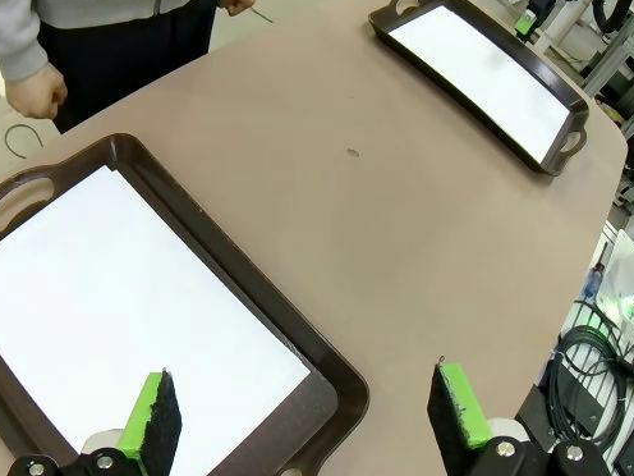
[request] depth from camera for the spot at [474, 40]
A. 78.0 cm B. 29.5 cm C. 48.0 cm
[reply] A
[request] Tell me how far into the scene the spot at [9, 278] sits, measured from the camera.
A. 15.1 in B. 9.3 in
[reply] A
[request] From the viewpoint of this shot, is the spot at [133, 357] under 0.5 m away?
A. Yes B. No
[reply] A
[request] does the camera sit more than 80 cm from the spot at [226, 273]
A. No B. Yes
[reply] A
